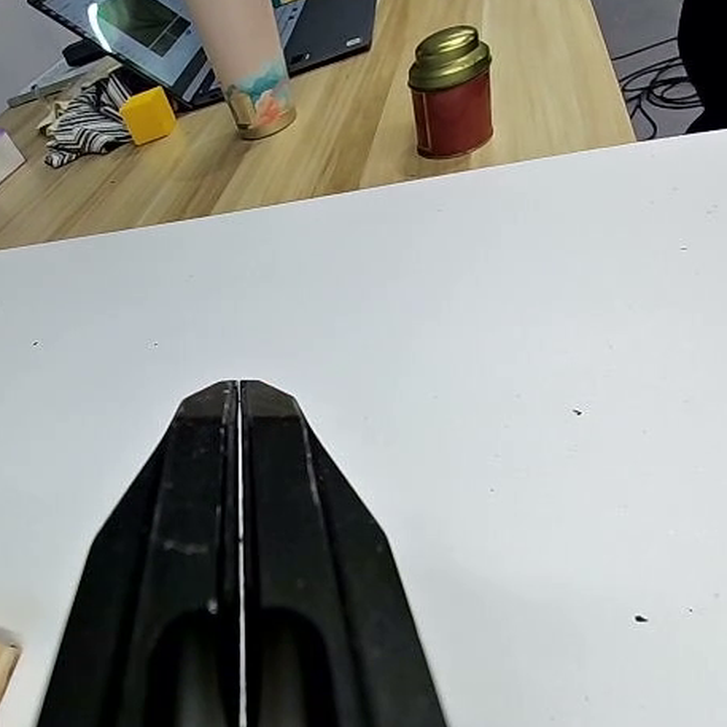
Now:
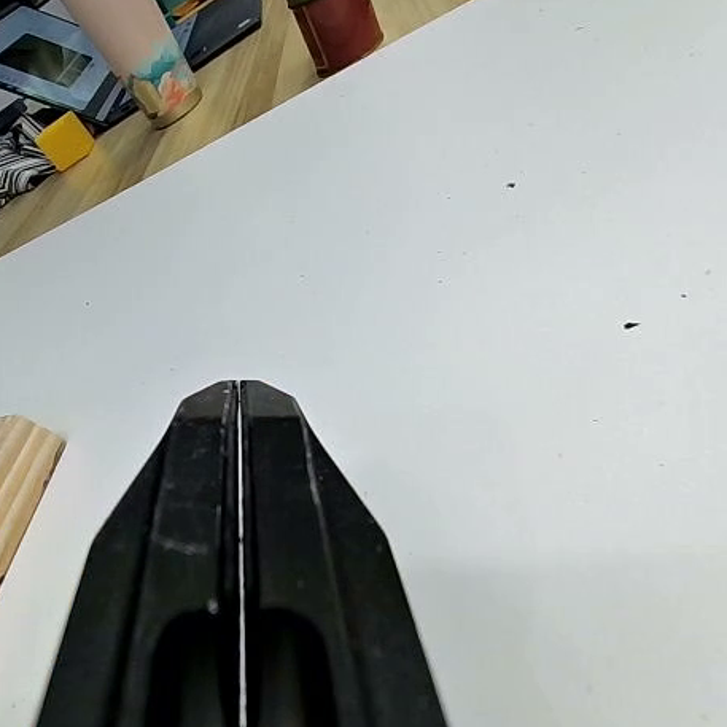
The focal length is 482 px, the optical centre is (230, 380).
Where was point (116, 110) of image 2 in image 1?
[204, 94]
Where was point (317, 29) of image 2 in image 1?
[428, 114]
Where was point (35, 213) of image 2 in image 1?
[107, 186]
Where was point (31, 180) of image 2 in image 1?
[106, 145]
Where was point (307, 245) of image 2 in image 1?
[369, 373]
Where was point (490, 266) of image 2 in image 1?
[524, 477]
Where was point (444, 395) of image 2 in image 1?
[455, 592]
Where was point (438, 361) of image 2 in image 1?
[457, 556]
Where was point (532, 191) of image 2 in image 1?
[579, 412]
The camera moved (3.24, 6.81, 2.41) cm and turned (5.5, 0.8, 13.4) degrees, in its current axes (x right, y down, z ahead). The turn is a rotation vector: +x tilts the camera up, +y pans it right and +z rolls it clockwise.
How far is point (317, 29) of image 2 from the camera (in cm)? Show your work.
Same point in image 1: (428, 114)
Lens distortion: small
Corrected for the turn = (428, 114) rotated by (-5.5, -0.8, -13.4) degrees = (353, 137)
Shift in y = 137 - 29 = 108 px
Pixels from centre = 137 - 380 = -243 px
Depth = (focal length × move down - pixels from centre × move ahead) / shift = (482 × 6.81 - (-243) × 2.41) / 108 = (3282.42 - (-585.63)) / 108 = 3868.05 / 108 = 35.8 cm
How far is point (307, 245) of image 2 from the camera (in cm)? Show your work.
Same point in image 1: (369, 373)
Lens distortion: small
Corrected for the turn = (369, 373) rotated by (-5.5, -0.8, -13.4) degrees = (362, 388)
Shift in y = 388 - 245 = 143 px
Pixels from centre = 388 - 380 = 8 px
Depth = (focal length × move down - pixels from centre × move ahead) / shift = (482 × 6.81 - 8 × 2.41) / 143 = (3282.42 - 19.28) / 143 = 3263.14 / 143 = 22.8 cm
